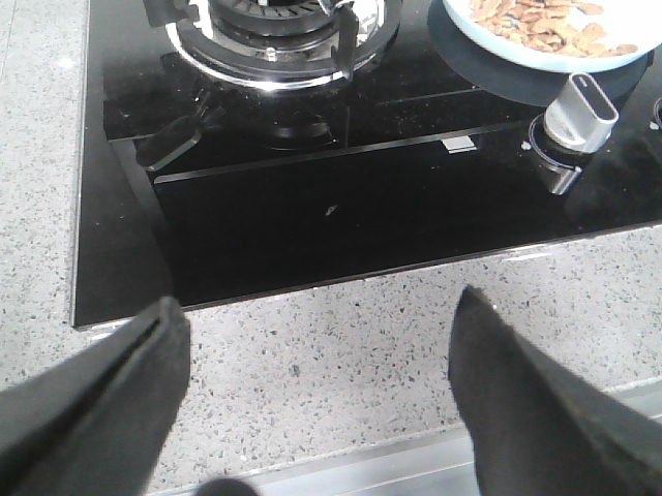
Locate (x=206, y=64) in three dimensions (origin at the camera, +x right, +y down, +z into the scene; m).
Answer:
(-0.090, -0.115, 0.367)

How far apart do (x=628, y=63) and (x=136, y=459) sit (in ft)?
1.41

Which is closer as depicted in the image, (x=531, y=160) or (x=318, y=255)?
(x=318, y=255)

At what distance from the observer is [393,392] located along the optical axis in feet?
0.83

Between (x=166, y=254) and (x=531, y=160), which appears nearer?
(x=166, y=254)

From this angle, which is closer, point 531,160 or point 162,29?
point 531,160

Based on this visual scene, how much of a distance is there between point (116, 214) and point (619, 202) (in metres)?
0.31

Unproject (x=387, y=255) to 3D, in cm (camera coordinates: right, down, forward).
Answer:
(3.2, 1.8, 29.3)

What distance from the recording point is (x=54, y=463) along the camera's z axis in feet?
0.21

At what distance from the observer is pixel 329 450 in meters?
0.24

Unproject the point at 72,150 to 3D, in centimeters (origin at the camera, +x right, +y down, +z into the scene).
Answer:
(-16.9, -4.9, 33.3)

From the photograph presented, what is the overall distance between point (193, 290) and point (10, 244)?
113 millimetres

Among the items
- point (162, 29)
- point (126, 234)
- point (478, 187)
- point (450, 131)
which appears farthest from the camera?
point (162, 29)

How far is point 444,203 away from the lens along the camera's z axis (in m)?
0.31

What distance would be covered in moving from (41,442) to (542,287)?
0.892 ft

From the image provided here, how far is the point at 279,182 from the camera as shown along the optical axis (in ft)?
1.05

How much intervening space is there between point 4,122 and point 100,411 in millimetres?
344

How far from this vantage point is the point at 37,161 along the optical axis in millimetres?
327

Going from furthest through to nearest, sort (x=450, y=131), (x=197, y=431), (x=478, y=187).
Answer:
(x=450, y=131), (x=478, y=187), (x=197, y=431)

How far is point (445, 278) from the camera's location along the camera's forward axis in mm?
288

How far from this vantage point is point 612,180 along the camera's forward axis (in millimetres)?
326

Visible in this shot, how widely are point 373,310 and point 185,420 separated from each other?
10.8 cm

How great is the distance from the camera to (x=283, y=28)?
35.8 cm
